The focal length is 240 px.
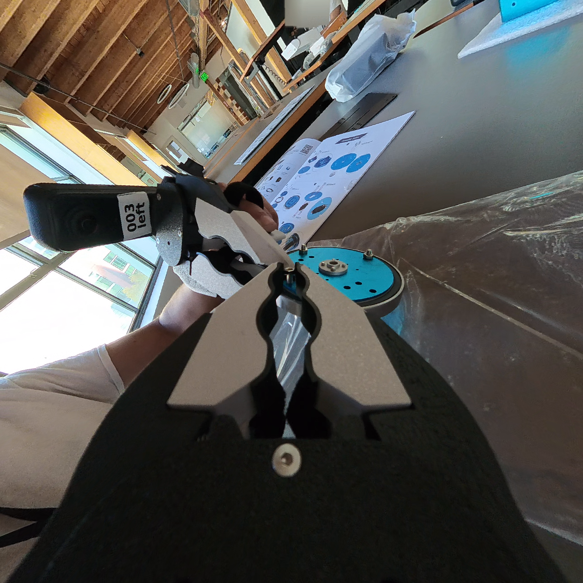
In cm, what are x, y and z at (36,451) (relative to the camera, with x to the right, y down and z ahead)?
(-30.1, 18.9, 28.9)

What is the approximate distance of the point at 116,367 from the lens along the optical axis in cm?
39.4

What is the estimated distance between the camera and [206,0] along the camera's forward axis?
15.799ft

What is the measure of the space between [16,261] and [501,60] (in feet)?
9.863

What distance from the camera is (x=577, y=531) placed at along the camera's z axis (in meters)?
0.077

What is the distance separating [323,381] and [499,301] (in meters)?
0.118

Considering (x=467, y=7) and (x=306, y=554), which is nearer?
(x=306, y=554)

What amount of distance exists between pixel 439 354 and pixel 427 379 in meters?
0.075

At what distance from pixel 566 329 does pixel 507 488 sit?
9.7cm

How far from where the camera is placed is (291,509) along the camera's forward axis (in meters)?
0.043

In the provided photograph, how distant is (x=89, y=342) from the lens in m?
2.008

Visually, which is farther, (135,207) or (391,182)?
(391,182)

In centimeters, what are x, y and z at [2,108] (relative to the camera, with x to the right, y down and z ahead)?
(-347.2, -219.7, 294.2)

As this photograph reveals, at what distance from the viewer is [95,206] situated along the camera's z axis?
0.587 feet

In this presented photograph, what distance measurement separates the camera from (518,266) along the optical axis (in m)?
0.132

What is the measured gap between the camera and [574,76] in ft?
0.588

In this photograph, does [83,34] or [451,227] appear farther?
[83,34]
